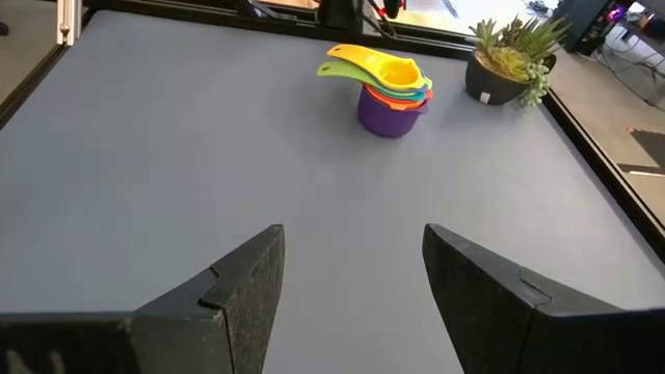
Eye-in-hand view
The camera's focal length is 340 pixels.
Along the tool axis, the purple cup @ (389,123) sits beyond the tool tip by thirty-two centimetres.
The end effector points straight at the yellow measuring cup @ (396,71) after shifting seven centimetres right and four centimetres up.
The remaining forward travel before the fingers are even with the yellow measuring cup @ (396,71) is thirty-four centimetres.
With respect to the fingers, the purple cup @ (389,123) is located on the right.
